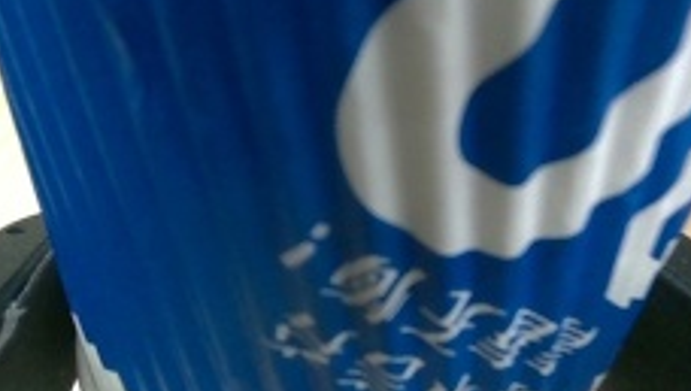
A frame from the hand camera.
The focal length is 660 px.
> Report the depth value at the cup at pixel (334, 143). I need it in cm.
4.4 cm.
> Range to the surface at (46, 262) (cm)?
7.6 cm.
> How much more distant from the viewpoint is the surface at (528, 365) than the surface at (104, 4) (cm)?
2.1 cm.
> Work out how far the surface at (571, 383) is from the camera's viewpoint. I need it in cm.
6.7 cm.
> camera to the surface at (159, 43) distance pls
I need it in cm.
4.1 cm.
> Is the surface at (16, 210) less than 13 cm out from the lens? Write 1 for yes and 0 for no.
0
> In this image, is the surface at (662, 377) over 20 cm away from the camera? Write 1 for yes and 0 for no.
0
